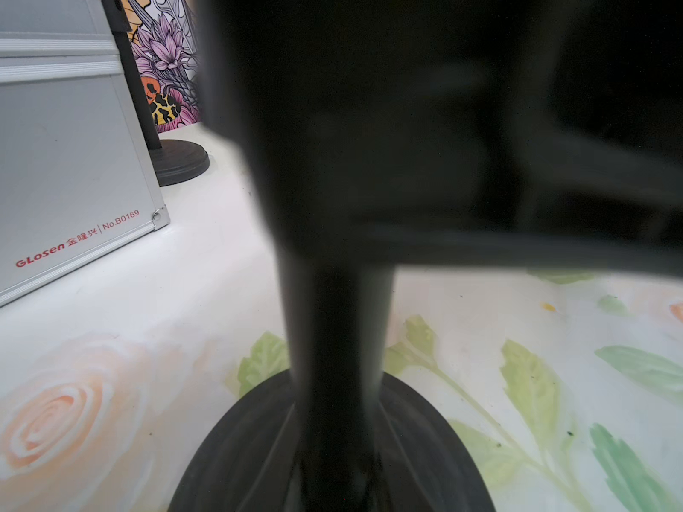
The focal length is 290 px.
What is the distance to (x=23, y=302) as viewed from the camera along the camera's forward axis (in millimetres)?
177

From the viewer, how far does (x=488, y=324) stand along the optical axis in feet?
0.597

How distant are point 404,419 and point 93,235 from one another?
230mm

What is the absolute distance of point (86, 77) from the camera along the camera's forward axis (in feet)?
0.563

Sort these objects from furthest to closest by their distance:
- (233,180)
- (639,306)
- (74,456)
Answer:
(233,180)
(639,306)
(74,456)

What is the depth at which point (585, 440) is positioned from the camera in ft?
0.434

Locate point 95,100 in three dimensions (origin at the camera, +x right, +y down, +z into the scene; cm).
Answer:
(-15.7, -9.3, 17.8)

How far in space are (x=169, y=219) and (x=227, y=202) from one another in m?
0.059

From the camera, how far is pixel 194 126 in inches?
19.78

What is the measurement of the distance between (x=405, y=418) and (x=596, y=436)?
0.088 meters

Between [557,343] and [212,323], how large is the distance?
8.16 inches

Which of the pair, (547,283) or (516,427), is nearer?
(516,427)

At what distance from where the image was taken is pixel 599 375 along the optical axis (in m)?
0.159

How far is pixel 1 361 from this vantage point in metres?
0.148

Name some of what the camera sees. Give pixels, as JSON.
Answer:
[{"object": "pole", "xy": [337, 332]}]

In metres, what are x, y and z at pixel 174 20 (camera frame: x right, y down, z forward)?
(-0.285, -0.375, 0.475)

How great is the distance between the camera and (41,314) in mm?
172

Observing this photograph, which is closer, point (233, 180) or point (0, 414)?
point (0, 414)
